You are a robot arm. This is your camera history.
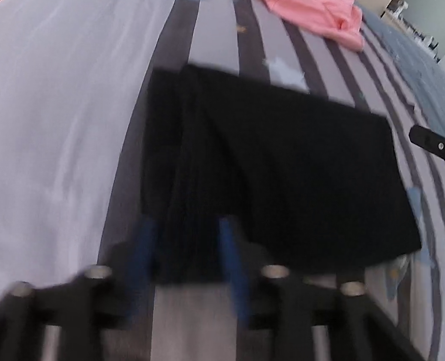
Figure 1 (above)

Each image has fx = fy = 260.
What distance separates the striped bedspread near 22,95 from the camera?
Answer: 183 mm
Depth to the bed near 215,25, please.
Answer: 337 mm
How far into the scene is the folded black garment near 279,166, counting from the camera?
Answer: 220 mm
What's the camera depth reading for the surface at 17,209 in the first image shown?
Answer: 146 mm
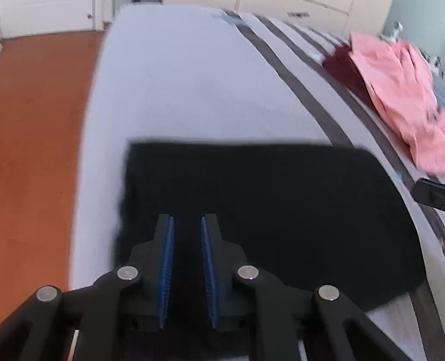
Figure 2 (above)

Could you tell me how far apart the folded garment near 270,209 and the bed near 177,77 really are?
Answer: 245 mm
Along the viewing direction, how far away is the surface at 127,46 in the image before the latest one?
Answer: 257 mm
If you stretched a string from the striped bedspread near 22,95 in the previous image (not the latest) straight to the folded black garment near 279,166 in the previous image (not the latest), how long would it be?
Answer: 244 mm
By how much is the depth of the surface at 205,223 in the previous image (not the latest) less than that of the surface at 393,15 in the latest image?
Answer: 1184 mm
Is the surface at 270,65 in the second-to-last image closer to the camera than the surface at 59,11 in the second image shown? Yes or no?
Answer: yes
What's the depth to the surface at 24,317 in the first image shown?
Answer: 49 mm
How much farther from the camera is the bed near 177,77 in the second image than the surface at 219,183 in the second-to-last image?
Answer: 156 mm
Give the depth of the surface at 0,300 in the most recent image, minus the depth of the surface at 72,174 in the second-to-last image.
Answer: 313 mm
